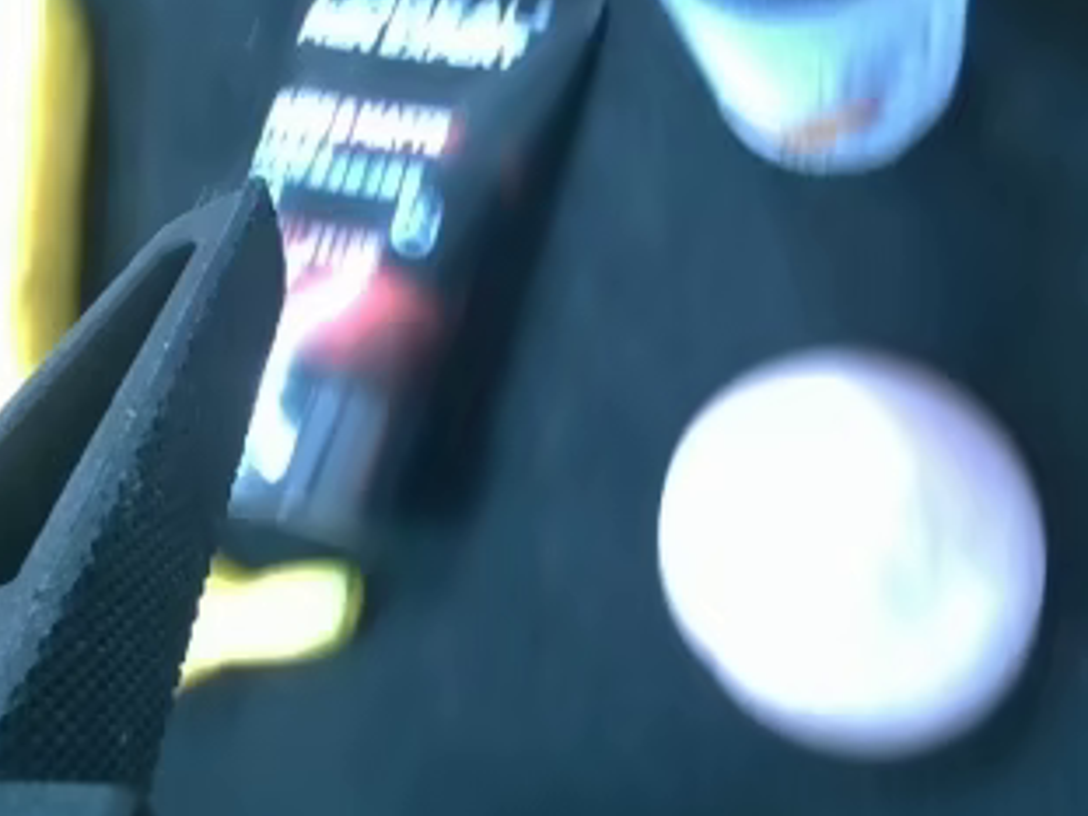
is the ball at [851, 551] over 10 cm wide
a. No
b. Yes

a

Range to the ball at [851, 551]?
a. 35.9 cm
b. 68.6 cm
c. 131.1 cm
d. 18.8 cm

d

